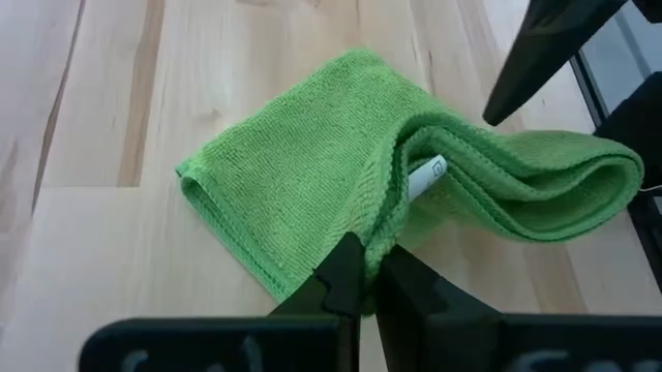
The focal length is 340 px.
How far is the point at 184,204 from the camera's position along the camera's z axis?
0.172m

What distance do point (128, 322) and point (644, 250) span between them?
305mm

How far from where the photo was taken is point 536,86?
122 millimetres

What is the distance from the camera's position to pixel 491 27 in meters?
0.277

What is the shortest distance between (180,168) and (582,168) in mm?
172

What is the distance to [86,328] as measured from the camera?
14.4cm

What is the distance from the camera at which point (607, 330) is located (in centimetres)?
3.5

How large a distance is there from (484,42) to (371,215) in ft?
0.784

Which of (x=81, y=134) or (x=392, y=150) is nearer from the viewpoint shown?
(x=392, y=150)

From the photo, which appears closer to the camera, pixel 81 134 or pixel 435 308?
pixel 435 308

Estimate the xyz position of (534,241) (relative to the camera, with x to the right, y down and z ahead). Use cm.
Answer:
(7.0, 1.8, 11.6)

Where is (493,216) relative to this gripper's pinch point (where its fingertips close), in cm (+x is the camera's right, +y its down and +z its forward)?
(4.4, -1.0, 0.3)

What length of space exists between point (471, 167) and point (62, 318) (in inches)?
6.96

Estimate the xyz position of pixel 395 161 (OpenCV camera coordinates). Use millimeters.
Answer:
(19, -8, 101)

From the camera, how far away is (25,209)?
15.5 centimetres

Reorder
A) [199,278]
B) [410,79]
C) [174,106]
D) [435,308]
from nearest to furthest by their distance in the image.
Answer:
1. [435,308]
2. [199,278]
3. [174,106]
4. [410,79]

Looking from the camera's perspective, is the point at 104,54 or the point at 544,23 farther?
the point at 104,54

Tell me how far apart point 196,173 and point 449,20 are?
0.230 metres

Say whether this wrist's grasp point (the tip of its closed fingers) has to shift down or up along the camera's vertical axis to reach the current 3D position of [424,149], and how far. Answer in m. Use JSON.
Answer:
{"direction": "up", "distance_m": 0.032}

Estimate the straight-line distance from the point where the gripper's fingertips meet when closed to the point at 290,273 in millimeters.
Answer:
67

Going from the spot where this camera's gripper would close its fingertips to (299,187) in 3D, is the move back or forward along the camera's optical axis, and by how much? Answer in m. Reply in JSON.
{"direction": "forward", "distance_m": 0.069}

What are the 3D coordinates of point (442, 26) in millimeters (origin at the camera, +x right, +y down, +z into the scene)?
(86, -129, 263)

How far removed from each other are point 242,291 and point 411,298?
0.119 meters

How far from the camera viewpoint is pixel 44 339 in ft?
0.457

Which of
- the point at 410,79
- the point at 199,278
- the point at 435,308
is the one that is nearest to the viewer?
the point at 435,308

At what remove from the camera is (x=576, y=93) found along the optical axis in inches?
10.62

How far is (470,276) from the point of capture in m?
0.192
